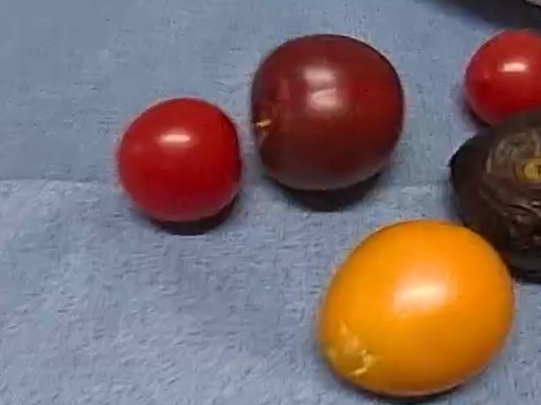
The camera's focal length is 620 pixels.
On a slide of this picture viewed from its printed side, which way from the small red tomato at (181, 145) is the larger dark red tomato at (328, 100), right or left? right
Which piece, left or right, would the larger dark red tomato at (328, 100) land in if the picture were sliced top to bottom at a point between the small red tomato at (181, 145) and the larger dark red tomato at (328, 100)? right
